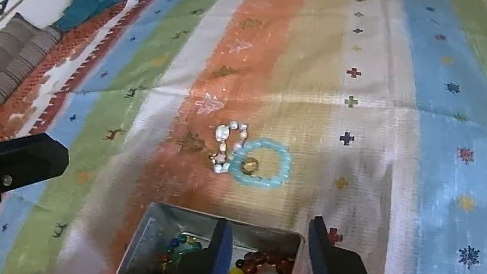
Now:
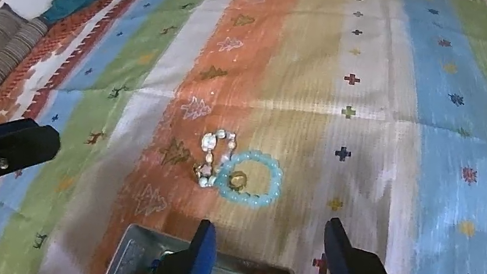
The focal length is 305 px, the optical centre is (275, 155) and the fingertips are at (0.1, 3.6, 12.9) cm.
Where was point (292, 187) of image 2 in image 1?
[301, 169]
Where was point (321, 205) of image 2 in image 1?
[328, 185]
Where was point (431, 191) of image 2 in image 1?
[431, 171]
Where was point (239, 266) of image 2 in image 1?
[252, 239]
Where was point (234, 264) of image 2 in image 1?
[248, 238]
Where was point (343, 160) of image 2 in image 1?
[347, 144]
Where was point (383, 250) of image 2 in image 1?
[386, 225]
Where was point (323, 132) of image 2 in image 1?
[329, 120]
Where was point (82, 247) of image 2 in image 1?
[102, 233]
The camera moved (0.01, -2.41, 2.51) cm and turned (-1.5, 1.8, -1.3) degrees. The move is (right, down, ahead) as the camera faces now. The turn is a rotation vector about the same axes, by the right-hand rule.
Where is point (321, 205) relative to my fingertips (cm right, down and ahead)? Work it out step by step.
Match in image 1: (328, 185)
Lens distortion: small
Corrected for the turn = (328, 185) rotated by (1.5, -1.8, 1.3) degrees = (317, 178)
Disparity in y = 178 - 205 = -27 px
Pixels from centre = 178 - 155 = 23 px
Depth = (focal length · move down - pixels from centre · move ahead) / disparity = (305 · (-2.41) - 23 · 2.51) / (-27) = (-735.05 - 57.73) / (-27) = -792.78 / (-27) = 29.4 cm
Right of the camera = (x - centre x) · depth / focal length = (321 - 275) · 29.4 / 305 = 4.4 cm
Down from the camera = (y - centre y) · depth / focal length = (205 - 155) · 29.4 / 305 = 4.8 cm
From the fingertips = (right, down, depth) - fingertips = (4.4, 4.8, 29.4) - (0.1, 3.6, 12.9) = (4.3, 1.2, 16.5) cm
Between the fingers? no
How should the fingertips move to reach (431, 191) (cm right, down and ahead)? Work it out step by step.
Match in image 1: (431, 171)
Lens distortion: too large to triangulate
Depth by eye ≈ 27.4 cm
Right of the camera ≈ 15.6 cm
Down from the camera ≈ 3.6 cm
From the fingertips = (right, down, depth) - fingertips = (15.6, 3.6, 27.4) - (0.1, 3.6, 12.9) = (15.5, 0.0, 14.5) cm
Between the fingers? no
